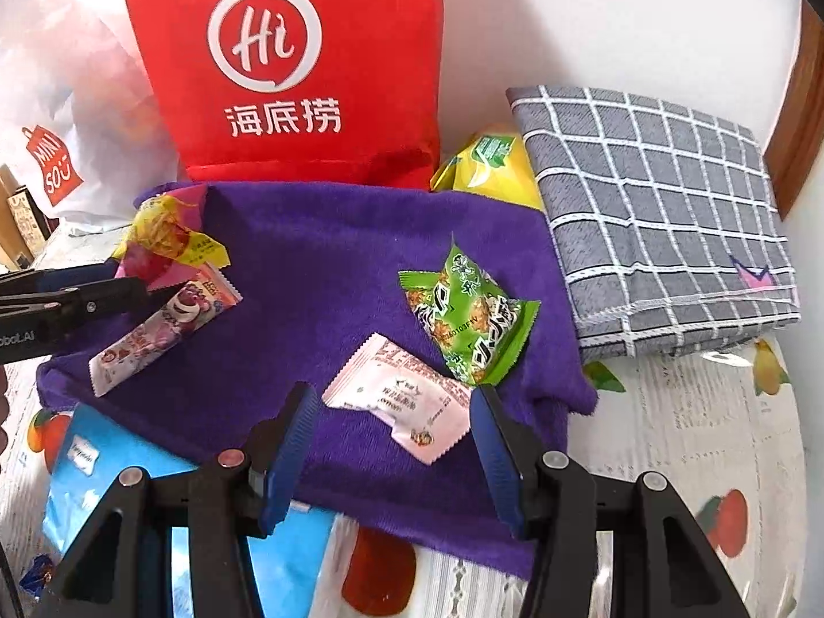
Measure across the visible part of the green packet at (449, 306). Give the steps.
Real size ~ 9.0 cm
Edge pixels: (399, 272), (519, 355)
Size in the image = sqrt((519 - 399)**2 + (355 - 272)**2) = 146 px
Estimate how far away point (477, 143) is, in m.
0.257
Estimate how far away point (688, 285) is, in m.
0.190
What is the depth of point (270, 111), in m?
0.219
